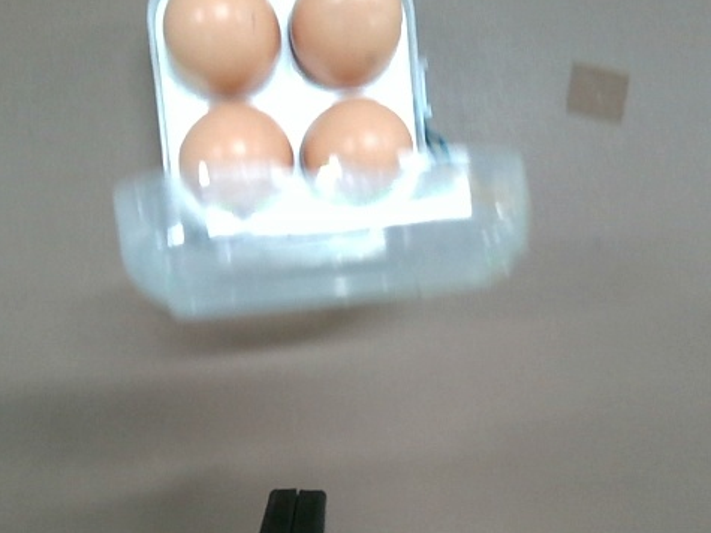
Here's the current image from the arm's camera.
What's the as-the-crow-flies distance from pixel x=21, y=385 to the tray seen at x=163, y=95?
approx 0.137 m
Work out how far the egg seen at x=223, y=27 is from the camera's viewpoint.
Roughly 0.202 m from the viewpoint.
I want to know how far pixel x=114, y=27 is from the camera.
Estimated at 0.245 m.
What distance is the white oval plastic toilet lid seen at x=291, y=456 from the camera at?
The camera can't see the white oval plastic toilet lid from here.
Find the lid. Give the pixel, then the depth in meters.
x=322, y=252, 0.213 m
